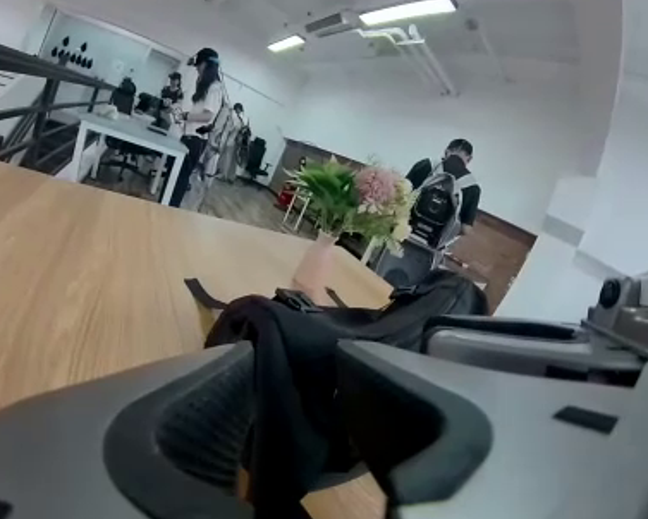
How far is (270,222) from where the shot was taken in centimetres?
366.2

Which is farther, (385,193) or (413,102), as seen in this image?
(413,102)

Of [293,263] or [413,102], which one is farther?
[413,102]

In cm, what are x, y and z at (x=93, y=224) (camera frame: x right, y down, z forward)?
(-40.6, -5.0, 35.5)

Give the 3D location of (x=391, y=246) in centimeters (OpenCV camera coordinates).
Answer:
(12.5, -2.2, 48.2)

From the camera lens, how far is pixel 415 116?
3.25m

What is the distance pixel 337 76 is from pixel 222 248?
5.08 metres

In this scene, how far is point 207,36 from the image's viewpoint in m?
3.64

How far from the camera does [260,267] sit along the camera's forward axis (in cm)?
55.3

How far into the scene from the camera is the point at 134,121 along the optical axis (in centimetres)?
175.0

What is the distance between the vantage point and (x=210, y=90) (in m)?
1.75

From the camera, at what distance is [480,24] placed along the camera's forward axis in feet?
5.36

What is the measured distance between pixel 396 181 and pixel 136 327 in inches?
17.69

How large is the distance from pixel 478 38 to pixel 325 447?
3.53 meters

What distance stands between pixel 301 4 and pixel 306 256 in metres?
4.52

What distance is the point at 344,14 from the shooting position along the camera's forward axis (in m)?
2.22

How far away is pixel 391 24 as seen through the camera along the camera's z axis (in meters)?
2.20

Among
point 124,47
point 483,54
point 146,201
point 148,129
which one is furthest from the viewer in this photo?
point 124,47

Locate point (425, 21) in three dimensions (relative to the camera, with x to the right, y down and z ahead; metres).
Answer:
(1.229, -2.593, 2.116)

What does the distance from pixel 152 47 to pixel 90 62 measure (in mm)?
1394

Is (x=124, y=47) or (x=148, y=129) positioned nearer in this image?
(x=148, y=129)

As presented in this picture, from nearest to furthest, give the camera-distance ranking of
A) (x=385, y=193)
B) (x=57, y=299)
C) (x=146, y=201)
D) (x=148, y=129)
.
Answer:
(x=57, y=299)
(x=385, y=193)
(x=146, y=201)
(x=148, y=129)

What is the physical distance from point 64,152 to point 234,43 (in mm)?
4416
